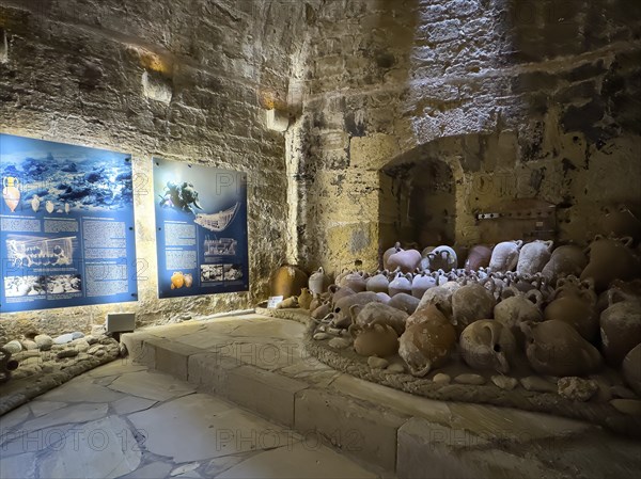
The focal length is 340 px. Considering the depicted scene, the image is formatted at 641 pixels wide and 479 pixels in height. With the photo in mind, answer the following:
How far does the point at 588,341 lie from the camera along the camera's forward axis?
1.92 metres

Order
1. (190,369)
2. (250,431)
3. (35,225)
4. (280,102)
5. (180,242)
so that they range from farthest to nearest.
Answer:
(280,102), (180,242), (35,225), (190,369), (250,431)

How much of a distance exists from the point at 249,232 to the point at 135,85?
81.2 inches

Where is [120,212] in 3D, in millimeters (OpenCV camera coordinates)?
(-2055, -274, 3467)

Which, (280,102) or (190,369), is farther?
(280,102)

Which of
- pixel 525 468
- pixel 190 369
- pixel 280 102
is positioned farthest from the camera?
pixel 280 102

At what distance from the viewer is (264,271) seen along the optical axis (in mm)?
4684

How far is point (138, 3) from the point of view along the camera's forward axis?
358 centimetres

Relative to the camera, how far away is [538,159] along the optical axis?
363cm

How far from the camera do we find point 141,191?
3.63 m

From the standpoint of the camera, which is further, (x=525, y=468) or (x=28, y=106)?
(x=28, y=106)

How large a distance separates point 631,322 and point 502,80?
9.61ft

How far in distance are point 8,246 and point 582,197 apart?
537 centimetres

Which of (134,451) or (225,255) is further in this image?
(225,255)

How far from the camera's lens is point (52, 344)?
2979mm

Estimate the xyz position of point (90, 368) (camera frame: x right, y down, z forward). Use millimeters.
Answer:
(-1900, 1067, 2789)

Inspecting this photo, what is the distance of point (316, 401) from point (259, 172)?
348 centimetres

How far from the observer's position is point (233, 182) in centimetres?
437

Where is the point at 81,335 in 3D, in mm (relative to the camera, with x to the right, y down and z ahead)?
(-2245, 904, 3178)

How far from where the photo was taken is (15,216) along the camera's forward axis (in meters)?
2.91

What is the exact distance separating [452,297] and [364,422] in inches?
43.5

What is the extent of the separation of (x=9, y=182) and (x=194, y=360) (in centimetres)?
224

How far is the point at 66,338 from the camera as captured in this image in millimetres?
3070
